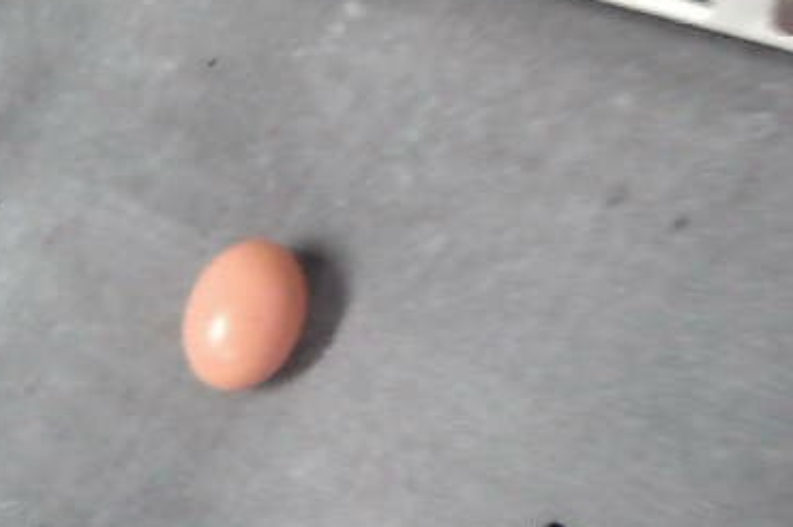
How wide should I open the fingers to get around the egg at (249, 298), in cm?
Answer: 4.3 centimeters
